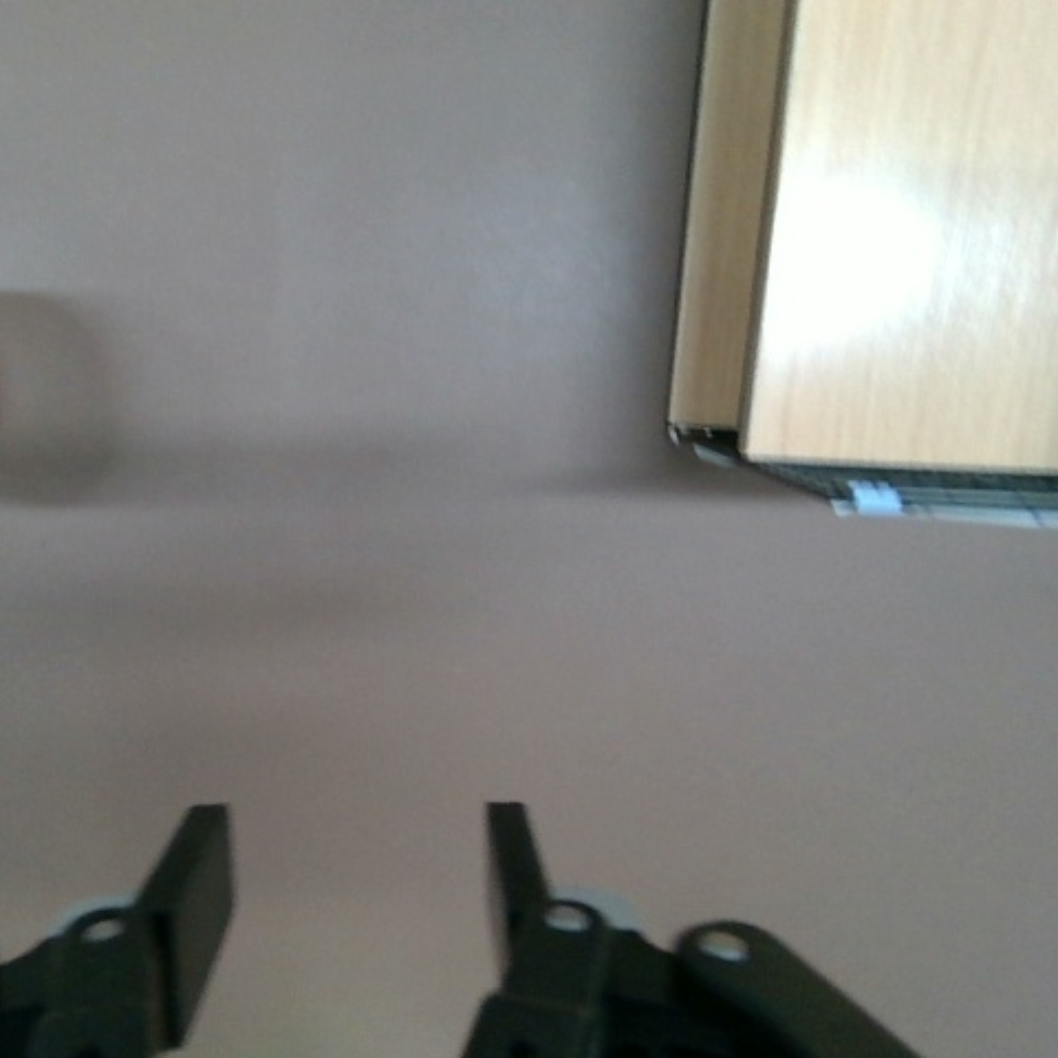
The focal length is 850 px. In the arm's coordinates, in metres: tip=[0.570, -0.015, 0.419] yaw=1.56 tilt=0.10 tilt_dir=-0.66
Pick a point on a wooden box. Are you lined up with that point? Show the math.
Wooden box: pixel (915, 245)
Going straight down, the gripper lands at: (443, 478)
Gap right in the picture ≈ 0.215 m
Gap up in the picture ≈ 0.125 m
Picture right, in the arm's axes = (cos(yaw), sin(yaw)) = (cos(1.56), sin(1.56)) = (0.011, 1.000)
Picture up, in the arm's axes = (-sin(yaw), cos(yaw)) = (-1.000, 0.011)
Move = gap right × picture right + gap up × picture up = 0.215 × (0.011, 1.000) + 0.125 × (-1.000, 0.011) = (-0.123, 0.216) m
Target = tip + move = (0.570, -0.015) + (-0.123, 0.216) = (0.447, 0.201) m
Distance to move = √((-0.123)² + 0.216²) = 0.249 m
Lined up (within 0.02 m)? 0.249 ≥ 0.02, so no
